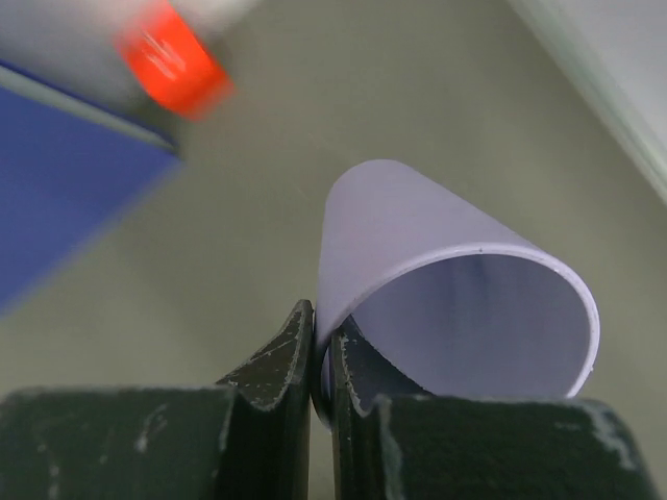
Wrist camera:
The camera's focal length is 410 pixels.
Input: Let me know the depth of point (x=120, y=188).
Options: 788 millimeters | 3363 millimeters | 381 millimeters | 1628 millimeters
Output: 381 millimeters
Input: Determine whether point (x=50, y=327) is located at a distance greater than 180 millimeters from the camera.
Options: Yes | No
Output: Yes
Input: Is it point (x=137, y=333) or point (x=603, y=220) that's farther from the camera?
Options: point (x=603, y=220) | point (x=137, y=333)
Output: point (x=137, y=333)
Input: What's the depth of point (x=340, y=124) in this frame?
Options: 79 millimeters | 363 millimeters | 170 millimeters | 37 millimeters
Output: 363 millimeters
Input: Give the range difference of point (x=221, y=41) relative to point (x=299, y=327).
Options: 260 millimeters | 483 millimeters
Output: 260 millimeters
